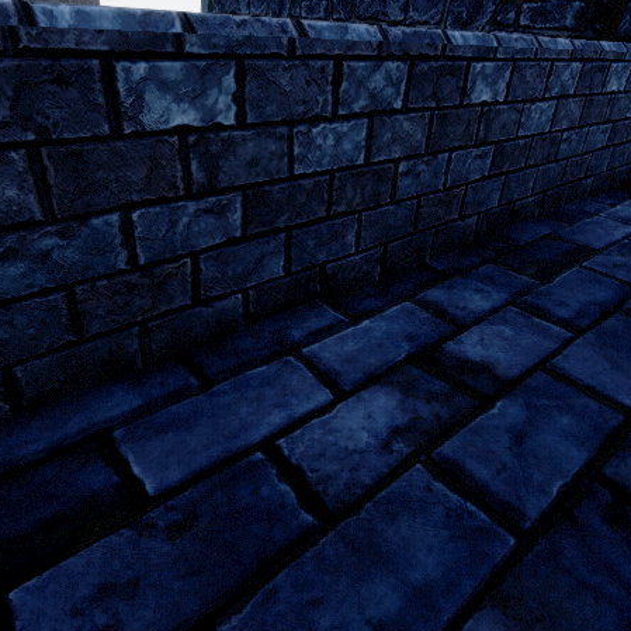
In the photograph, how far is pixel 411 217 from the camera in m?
2.06

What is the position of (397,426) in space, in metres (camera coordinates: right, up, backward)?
(0.23, -0.31, -1.34)

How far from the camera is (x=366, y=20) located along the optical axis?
5.70m

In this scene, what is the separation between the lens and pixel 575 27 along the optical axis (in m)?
4.08

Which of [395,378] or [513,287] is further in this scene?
[513,287]

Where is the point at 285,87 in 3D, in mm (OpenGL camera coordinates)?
(-93, 710, -1338)

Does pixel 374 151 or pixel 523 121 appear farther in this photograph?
pixel 523 121

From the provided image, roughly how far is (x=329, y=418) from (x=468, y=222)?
1.55m

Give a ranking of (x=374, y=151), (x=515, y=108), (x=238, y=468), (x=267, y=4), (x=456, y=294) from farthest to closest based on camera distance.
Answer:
(x=267, y=4), (x=515, y=108), (x=456, y=294), (x=374, y=151), (x=238, y=468)

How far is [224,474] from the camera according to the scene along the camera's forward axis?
1148 mm

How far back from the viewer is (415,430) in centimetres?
133

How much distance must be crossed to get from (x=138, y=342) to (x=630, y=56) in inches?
135

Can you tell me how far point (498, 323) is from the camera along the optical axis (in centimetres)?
183

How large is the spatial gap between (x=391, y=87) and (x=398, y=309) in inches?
33.7

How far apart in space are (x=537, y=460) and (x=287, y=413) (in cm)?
68

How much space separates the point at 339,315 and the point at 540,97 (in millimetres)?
1687

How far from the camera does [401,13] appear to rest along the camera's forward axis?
5.30 m

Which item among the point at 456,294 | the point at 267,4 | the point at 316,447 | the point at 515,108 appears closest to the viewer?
the point at 316,447

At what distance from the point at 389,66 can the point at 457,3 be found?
4.29 meters

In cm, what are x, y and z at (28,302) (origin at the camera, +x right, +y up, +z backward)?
(-75, 4, -113)

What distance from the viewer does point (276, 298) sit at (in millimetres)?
1723

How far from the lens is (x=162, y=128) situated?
3.77ft

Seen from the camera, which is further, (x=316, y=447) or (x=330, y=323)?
(x=330, y=323)
